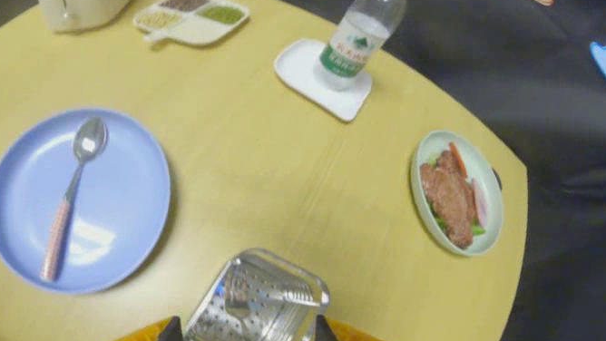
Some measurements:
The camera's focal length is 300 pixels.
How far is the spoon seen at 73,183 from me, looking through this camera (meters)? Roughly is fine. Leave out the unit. 0.25
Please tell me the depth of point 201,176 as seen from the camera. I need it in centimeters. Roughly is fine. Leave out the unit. 31
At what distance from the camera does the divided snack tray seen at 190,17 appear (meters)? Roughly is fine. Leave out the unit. 0.39
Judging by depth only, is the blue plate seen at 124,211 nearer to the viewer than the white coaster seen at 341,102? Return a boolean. True
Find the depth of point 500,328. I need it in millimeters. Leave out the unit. 339
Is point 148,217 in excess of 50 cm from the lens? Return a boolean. False
